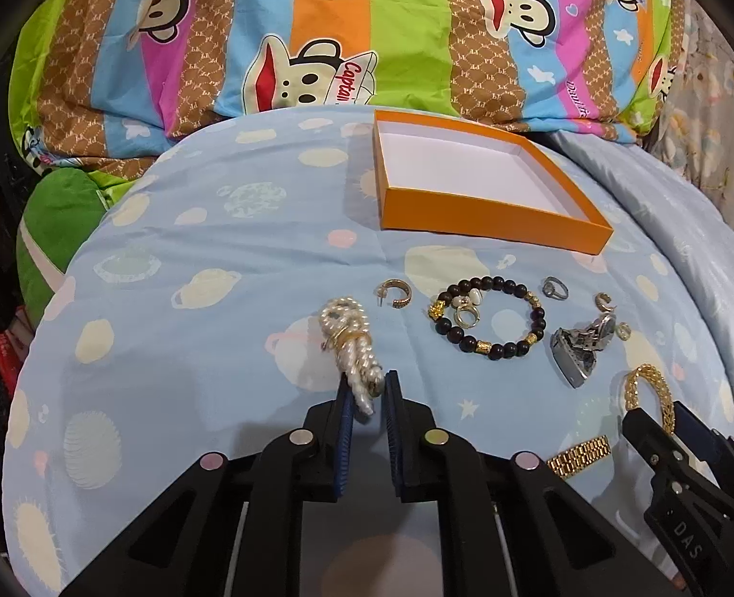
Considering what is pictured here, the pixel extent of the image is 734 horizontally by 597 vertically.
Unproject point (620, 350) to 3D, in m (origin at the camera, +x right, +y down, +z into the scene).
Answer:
(0.176, 0.035, 0.147)

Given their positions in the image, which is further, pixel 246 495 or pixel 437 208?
pixel 437 208

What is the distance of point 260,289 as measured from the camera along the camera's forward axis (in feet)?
0.527

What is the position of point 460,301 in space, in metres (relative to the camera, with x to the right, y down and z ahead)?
(0.053, 0.002, 0.161)

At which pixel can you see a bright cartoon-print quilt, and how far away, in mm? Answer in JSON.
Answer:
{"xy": [320, 63], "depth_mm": 363}

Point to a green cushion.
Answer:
[56, 222]

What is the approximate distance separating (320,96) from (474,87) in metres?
0.274

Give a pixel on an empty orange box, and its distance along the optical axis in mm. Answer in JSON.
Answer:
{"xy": [489, 227], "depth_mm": 195}

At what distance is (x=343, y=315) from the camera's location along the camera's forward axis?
5.54 inches

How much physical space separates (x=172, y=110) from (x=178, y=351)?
19.90 inches

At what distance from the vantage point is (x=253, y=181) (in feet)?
0.771

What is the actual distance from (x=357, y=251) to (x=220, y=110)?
0.400 metres

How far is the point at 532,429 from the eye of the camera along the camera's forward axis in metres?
0.118

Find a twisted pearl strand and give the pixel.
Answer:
[347, 328]

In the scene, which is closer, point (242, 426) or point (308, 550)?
point (308, 550)

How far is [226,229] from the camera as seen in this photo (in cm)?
19.3

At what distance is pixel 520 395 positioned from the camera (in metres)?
0.129

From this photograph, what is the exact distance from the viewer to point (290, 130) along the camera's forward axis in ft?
1.038

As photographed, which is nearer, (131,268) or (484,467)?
(484,467)

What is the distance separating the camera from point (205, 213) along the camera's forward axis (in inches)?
8.06

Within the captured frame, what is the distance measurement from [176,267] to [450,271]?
0.179m
